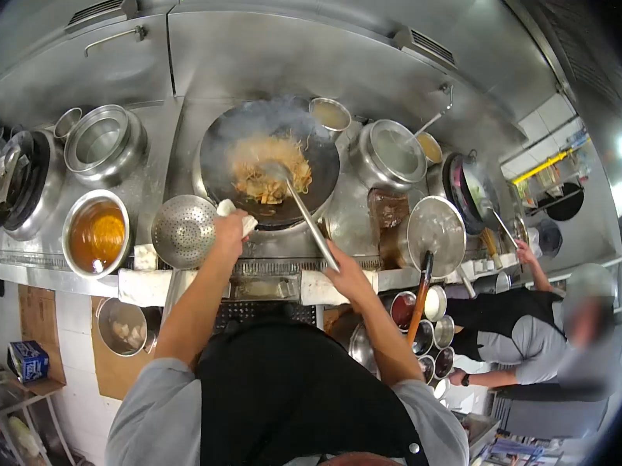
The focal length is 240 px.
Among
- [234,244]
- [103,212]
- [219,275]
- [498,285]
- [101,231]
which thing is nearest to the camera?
[219,275]

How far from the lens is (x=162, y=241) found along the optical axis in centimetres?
69.6

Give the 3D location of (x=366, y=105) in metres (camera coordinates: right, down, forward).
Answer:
(0.310, -0.691, 1.153)

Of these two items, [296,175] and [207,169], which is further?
[296,175]

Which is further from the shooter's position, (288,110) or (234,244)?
(288,110)

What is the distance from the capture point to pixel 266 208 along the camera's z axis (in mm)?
732

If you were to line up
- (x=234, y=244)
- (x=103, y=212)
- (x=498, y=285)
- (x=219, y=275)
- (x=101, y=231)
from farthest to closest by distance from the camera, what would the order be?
(x=498, y=285), (x=103, y=212), (x=101, y=231), (x=234, y=244), (x=219, y=275)

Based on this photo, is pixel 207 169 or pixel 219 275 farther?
pixel 207 169

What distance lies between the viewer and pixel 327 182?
801 millimetres

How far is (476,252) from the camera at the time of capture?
139.0cm

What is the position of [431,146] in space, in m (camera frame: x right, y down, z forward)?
(0.683, -0.484, 1.169)

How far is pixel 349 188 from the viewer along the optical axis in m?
1.06

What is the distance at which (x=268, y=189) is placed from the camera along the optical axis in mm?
765

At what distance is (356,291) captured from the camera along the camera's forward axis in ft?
1.70

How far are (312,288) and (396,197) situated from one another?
24.06 inches

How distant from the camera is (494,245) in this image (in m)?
1.32

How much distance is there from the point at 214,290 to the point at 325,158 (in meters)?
0.58

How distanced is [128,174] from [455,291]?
2584 millimetres

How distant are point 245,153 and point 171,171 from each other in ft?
1.07

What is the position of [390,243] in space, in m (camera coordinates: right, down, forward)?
(0.356, 0.047, 1.026)

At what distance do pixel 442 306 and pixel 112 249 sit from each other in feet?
4.50

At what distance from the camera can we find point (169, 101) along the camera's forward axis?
81.3 centimetres

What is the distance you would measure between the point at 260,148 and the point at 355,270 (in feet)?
1.77
